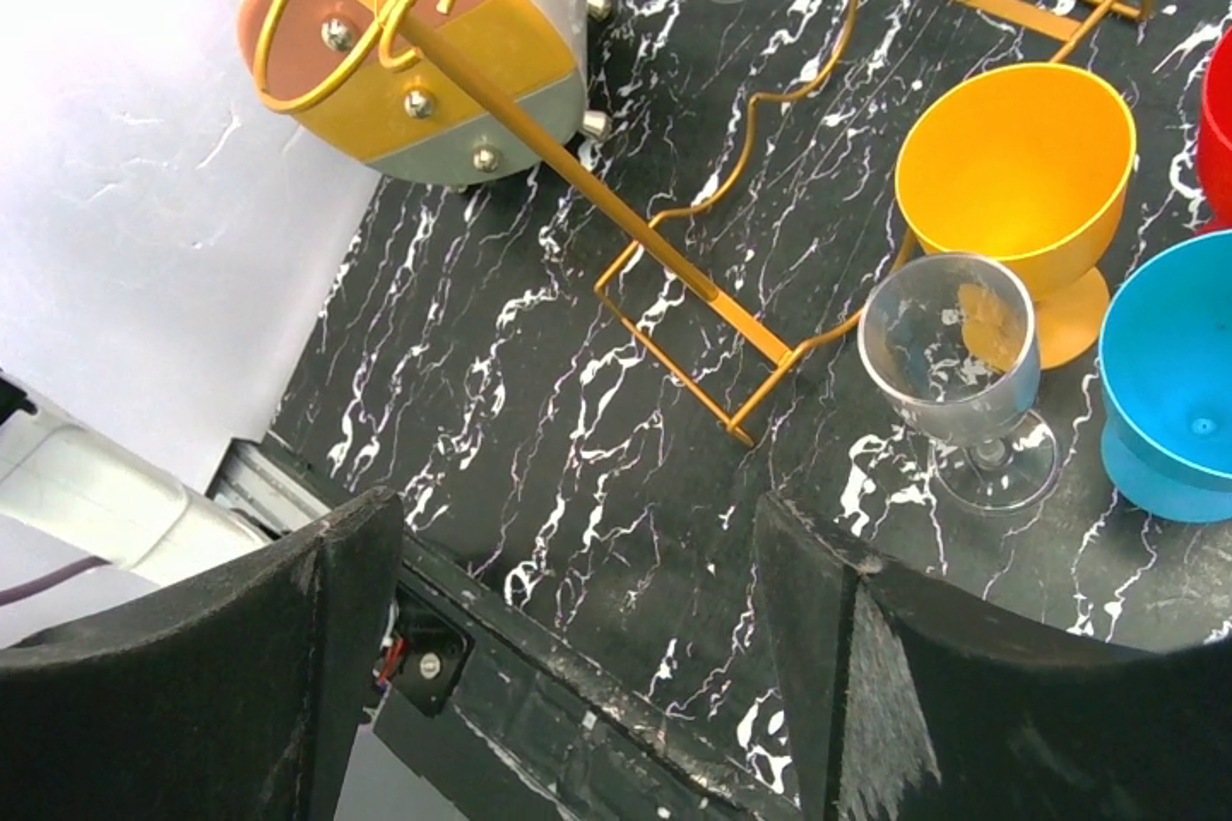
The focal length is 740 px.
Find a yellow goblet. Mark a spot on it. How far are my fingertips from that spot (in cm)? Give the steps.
Where the fingertips would meet: pixel (574, 506), depth: about 14.9 cm
Yellow goblet: pixel (1013, 170), depth: about 33.7 cm
Ahead = object depth - fingertip depth = 33.7 - 14.9 = 18.8 cm
Right of the fingertips: about 19.1 cm
Down from the fingertips: about -13.1 cm
Distance = sqrt(ahead^2 + right^2 + down^2) = sqrt(18.8^2 + 19.1^2 + (-13.1)^2) = 29.8 cm
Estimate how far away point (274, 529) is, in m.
0.727
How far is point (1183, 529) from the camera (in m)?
0.363
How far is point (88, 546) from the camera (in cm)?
39.9
